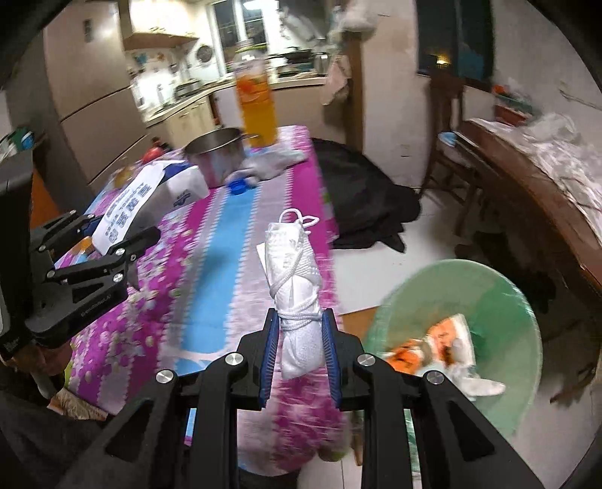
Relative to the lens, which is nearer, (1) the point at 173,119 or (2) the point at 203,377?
(2) the point at 203,377

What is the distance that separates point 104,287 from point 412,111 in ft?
5.470

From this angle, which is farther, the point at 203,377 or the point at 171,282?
the point at 171,282

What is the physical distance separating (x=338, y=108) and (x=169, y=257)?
156.1 cm

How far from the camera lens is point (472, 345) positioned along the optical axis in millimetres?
290

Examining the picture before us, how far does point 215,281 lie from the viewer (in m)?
0.295

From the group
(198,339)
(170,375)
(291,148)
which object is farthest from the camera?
(291,148)

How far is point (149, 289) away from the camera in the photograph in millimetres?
296

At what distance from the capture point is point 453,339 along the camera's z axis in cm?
31.0

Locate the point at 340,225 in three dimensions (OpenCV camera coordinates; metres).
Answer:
(0.218, -0.172, 1.237)

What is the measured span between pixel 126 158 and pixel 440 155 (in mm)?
1818

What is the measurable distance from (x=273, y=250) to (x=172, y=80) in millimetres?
3439

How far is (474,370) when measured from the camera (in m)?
0.276

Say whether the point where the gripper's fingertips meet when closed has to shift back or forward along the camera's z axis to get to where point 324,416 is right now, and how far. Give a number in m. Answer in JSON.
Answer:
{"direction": "forward", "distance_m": 0.050}

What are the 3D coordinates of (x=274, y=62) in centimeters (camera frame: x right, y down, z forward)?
(-36.8, -275.3, 238.8)

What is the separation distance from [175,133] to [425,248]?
2.010 metres

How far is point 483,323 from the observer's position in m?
0.282

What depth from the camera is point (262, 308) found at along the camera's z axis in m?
0.263

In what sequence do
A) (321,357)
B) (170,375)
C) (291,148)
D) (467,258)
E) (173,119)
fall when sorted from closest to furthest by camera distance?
(170,375), (321,357), (291,148), (467,258), (173,119)

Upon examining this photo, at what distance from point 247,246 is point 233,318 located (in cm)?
11.4

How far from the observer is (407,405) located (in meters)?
0.064

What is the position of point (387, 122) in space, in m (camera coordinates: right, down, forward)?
(0.566, -0.872, 1.236)

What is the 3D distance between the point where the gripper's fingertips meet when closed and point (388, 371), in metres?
0.066

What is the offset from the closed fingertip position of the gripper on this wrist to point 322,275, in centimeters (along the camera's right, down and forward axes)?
(2.7, -1.4, 15.5)

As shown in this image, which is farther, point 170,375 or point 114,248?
point 114,248

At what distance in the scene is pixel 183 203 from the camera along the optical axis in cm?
19.4

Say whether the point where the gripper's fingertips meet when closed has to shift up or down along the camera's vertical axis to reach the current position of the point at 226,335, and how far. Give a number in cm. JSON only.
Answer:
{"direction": "down", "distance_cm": 5.2}
